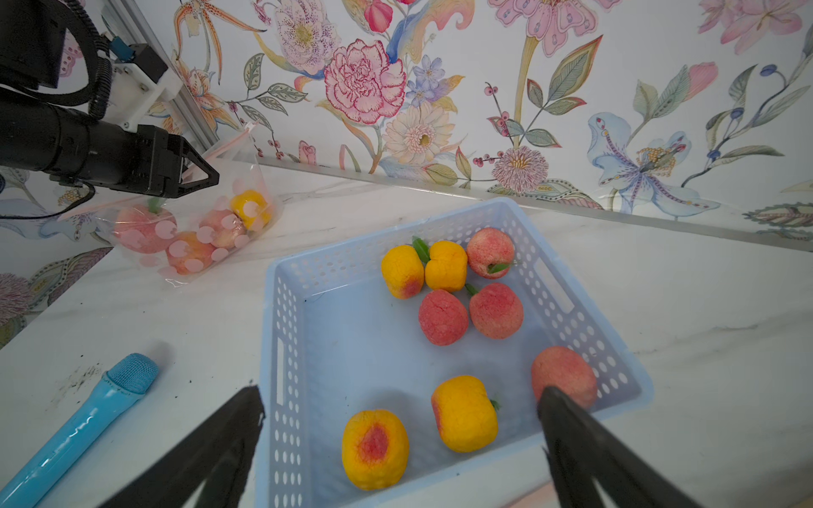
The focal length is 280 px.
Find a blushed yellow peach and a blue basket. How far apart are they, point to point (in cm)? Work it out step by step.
Blushed yellow peach: at (375, 449), depth ≈ 24.9 cm
Blue basket: at (281, 307), depth ≈ 34.6 cm
Difference across the image ≈ 15.5 cm
Depth difference = 34.6 - 24.9 = 9.7 cm
Distance = √(difference across the image² + depth difference²) = √(15.5² + 9.7²) = 18.3 cm
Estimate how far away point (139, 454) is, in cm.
32.1
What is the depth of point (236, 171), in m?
0.442
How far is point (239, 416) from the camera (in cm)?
8.4
